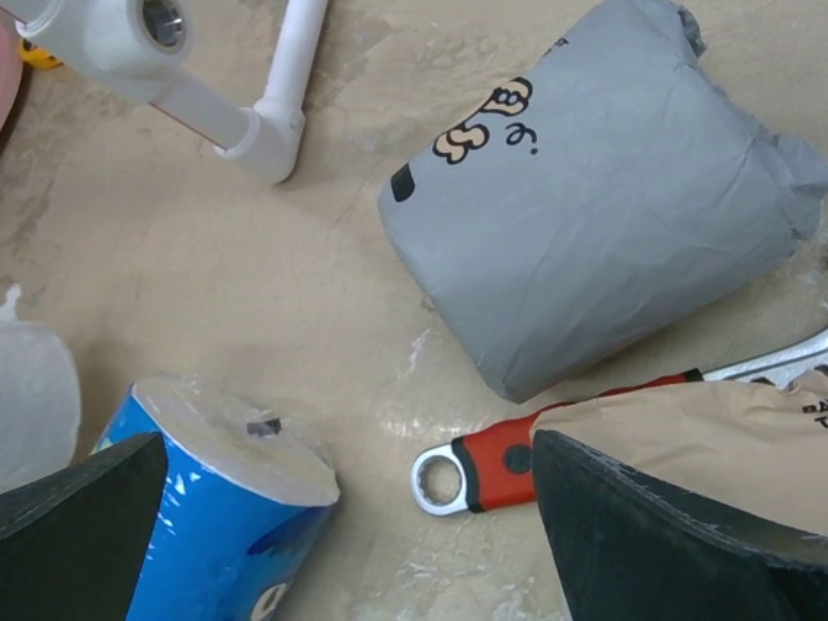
### Which direction would be a mistaken instruction for sliding from the blue printed roll at (249, 493) over to the grey-wrapped paper towel roll at (610, 198) in this image, left or right? Answer in JSON.
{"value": "left"}

### Suppose this photo were printed on window glass so it reads correctly from indoors. Seen from indoors, is the blue printed roll at (249, 493) to the right or left of the grey-wrapped paper towel roll at (610, 198)? Answer in JSON.
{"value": "left"}

